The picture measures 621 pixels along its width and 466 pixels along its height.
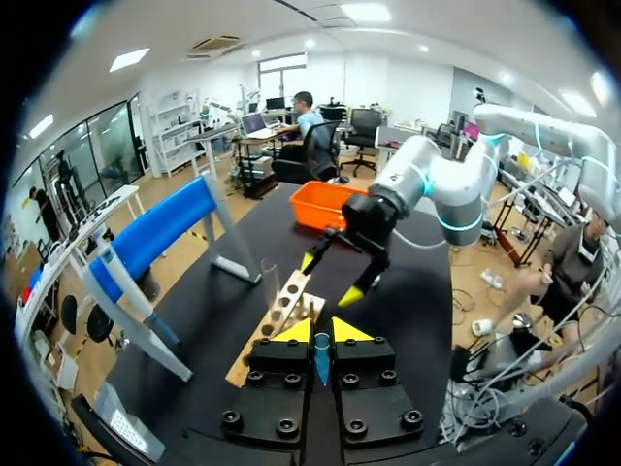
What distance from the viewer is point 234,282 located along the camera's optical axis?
0.475m

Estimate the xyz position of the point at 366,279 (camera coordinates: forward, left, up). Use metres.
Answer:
(0.315, -0.071, -0.056)

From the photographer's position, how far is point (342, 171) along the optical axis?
9.670 ft

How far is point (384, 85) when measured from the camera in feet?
11.942

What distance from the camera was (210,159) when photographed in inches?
102.06

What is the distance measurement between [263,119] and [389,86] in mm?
3569

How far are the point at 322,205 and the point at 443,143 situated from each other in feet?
14.605

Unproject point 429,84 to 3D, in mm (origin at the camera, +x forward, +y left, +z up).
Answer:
(3209, -2503, 3667)

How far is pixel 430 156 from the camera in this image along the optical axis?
1.141 ft

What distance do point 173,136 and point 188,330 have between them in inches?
182.84

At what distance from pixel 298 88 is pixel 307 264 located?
5.957 m

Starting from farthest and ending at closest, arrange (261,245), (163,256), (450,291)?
(163,256) > (261,245) > (450,291)

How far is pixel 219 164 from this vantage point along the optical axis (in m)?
3.450

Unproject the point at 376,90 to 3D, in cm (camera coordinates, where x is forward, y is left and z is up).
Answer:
(378.4, -132.5, 362.6)

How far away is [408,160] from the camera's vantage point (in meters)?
0.348

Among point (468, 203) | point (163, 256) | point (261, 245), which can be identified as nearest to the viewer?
point (468, 203)

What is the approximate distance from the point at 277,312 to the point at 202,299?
24.0 centimetres

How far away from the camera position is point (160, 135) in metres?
2.752

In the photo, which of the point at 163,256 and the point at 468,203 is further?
the point at 163,256

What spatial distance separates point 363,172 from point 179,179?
130.13 inches

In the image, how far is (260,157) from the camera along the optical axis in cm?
259.4

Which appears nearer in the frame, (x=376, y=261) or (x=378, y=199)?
(x=376, y=261)

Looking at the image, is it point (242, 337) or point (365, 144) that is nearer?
point (242, 337)
